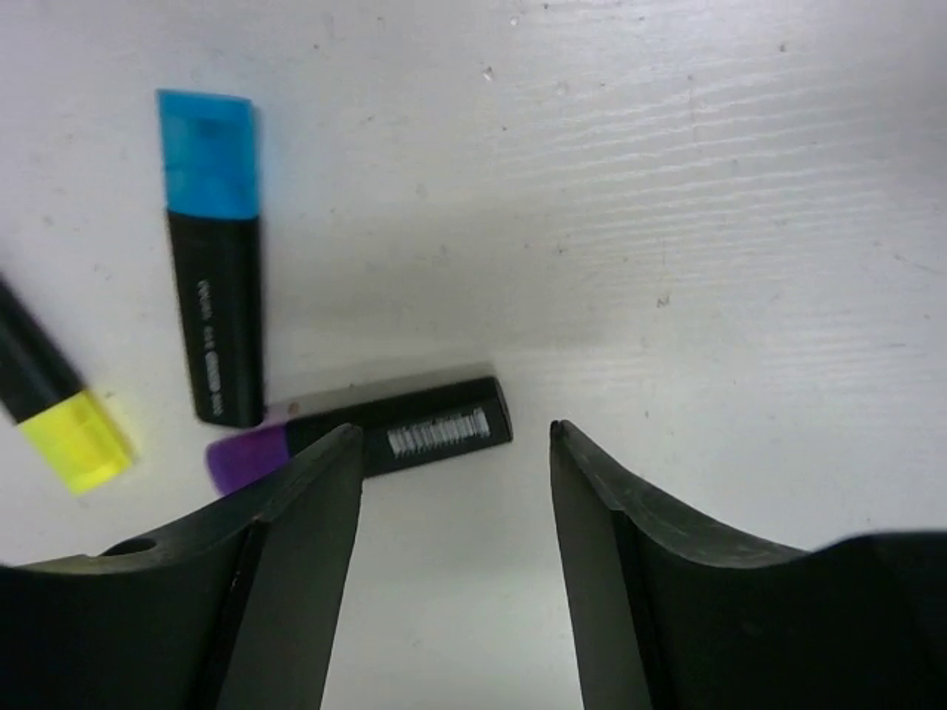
- Looking at this photo, what's the depth of the blue-capped marker at pixel (x=209, y=144)? Round it.
- 0.16 metres
- Could a parallel gripper set to 0.038 metres close around the blue-capped marker at pixel (x=209, y=144)? True or false?
- true
- What depth would a depth sensor at the camera report for the yellow marker at pixel (x=56, y=414)? Round it.
- 0.20 metres
- How long does the blue-capped marker at pixel (x=209, y=144) measure from end to end? Round it.
- 0.10 metres
